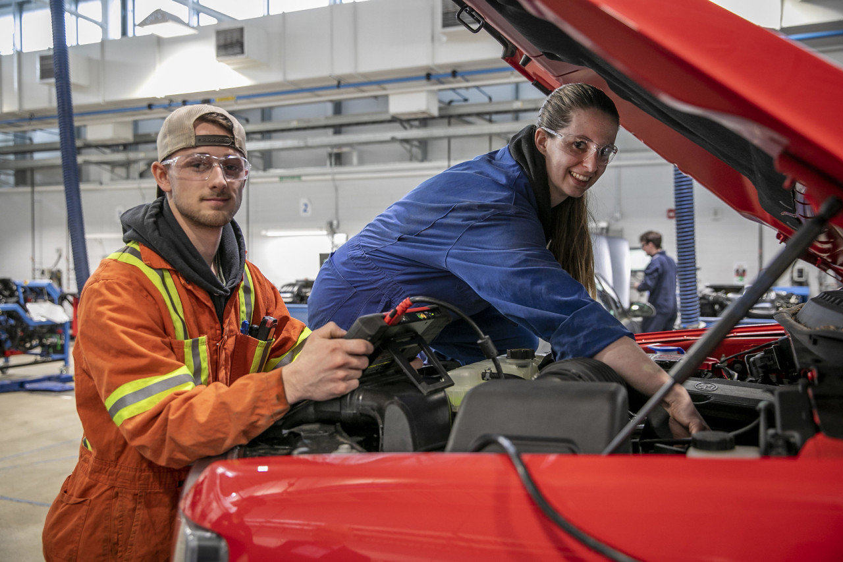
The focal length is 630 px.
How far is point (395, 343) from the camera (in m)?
1.28
